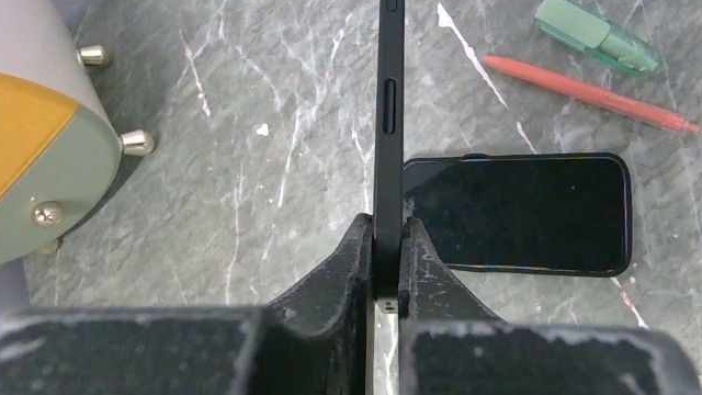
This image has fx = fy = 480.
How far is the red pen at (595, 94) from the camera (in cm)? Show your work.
True size ≈ 14.3 cm
Opposite edges: (483, 57), (699, 130)
Size in pixels = √((699 − 483)² + (130 − 57)²) = 228 px
Distance from the camera = focal length × true size ÷ size in pixels = 480 × 14.3 ÷ 228 = 30.1 cm
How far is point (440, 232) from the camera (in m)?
0.319
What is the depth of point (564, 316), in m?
0.293
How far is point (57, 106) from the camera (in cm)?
34.0
